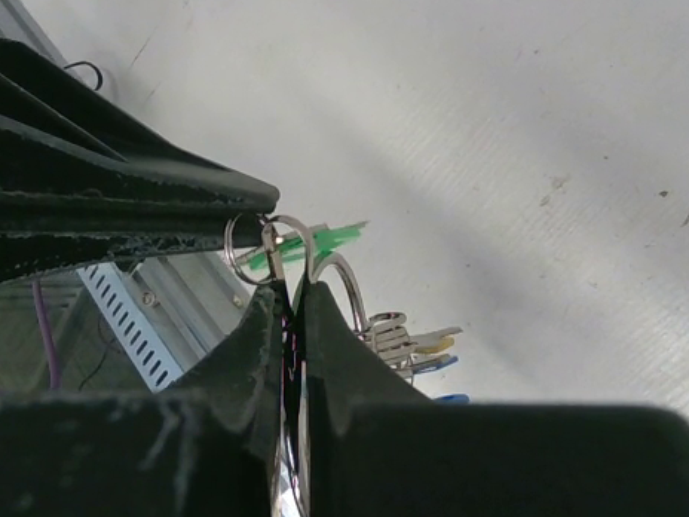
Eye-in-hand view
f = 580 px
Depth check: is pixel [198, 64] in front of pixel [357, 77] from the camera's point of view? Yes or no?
No.
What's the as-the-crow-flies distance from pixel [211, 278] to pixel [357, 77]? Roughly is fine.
Looks like 189 mm.
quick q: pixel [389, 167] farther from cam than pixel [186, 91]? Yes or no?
No.
